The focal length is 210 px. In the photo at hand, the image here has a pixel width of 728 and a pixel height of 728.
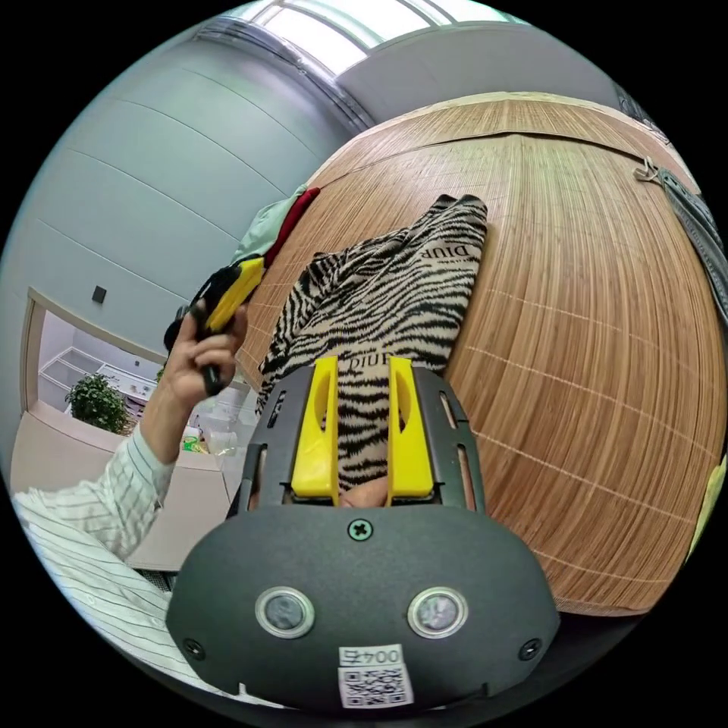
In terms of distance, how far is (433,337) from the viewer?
179mm

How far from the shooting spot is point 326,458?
0.225 feet

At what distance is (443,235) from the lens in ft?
0.624

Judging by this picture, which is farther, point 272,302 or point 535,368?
point 272,302

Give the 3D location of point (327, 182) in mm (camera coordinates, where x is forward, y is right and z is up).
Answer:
(604, -150, 713)

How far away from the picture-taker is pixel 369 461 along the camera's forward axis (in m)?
0.182

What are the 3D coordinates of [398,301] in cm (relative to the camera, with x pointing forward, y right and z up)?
(20.9, 3.2, 7.2)

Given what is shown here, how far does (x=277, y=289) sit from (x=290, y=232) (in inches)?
11.67

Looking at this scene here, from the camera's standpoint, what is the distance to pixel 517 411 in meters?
0.139

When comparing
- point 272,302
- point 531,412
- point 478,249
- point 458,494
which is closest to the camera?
point 458,494

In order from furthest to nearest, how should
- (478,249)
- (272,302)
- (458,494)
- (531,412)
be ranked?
(272,302) > (478,249) > (531,412) > (458,494)

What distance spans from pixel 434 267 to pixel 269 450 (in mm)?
209

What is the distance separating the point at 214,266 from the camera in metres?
1.031

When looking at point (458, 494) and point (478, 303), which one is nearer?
point (458, 494)

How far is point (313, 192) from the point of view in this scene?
0.594 metres

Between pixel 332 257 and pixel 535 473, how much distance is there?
1.231ft

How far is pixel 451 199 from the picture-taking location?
8.07 inches

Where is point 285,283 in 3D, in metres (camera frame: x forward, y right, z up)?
(0.454, -0.192, 0.206)

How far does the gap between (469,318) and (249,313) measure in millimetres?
574

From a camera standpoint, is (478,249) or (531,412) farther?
(478,249)

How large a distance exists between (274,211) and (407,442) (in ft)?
2.949

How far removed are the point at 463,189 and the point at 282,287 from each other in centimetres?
42.4

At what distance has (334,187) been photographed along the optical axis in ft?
1.783
